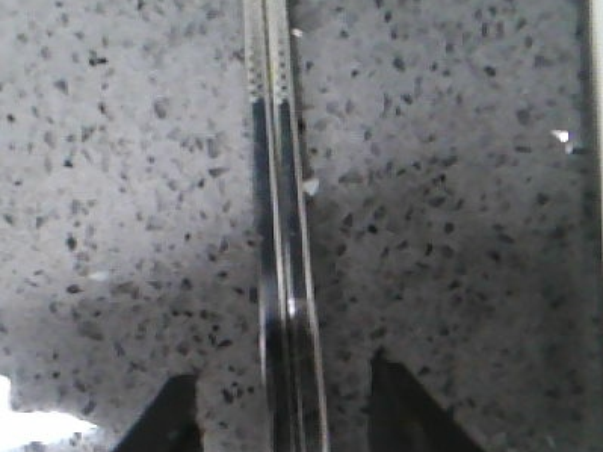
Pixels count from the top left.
Along the tool's pointing axis, how far past the tip is the metal chopsticks at x=275, y=179? -> The metal chopsticks at x=275, y=179 are 30 mm ahead.
Determine the lateral and vertical displacement of the end effector required to align it with the metal chopsticks at x=275, y=179 in the gripper's own frame. -> I'd say 3 mm to the left and 31 mm up.
